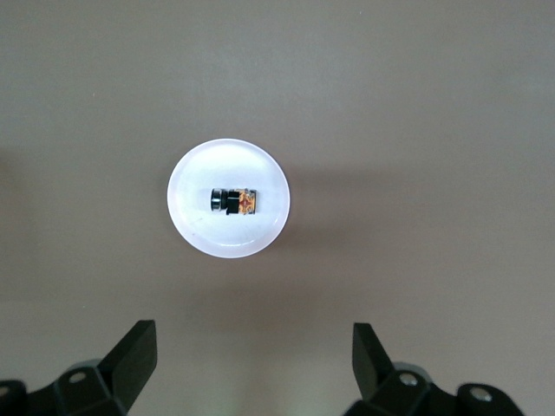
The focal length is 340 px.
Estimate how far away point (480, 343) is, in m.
0.588
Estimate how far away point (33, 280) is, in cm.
55.5
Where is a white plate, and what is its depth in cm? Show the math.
Position in the image: (226, 164)
Opposite edges: (167, 198), (289, 198)
Size in pixels = 289 - 167 = 122 px
Actual size: about 18.5 cm
Distance = focal length * actual size / size in pixels = 340 * 18.5 / 122 = 51.6 cm
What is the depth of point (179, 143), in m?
0.504
